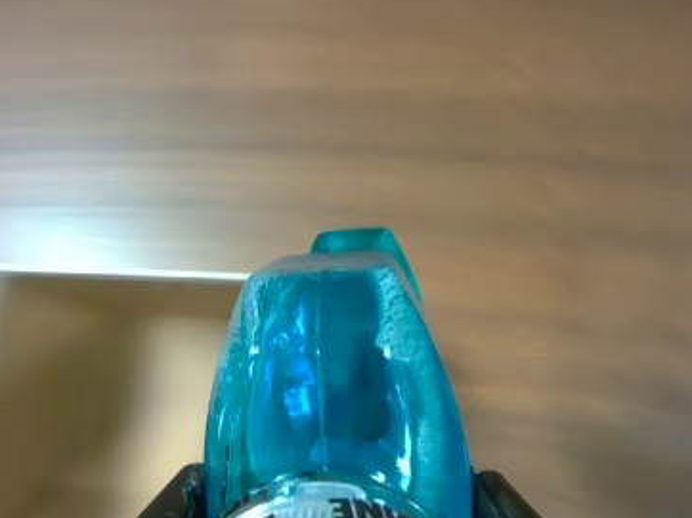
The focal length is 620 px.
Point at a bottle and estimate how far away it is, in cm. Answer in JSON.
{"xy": [339, 473], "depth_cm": 7.6}
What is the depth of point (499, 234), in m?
0.387
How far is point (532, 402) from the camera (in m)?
0.356
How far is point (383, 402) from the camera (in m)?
0.080
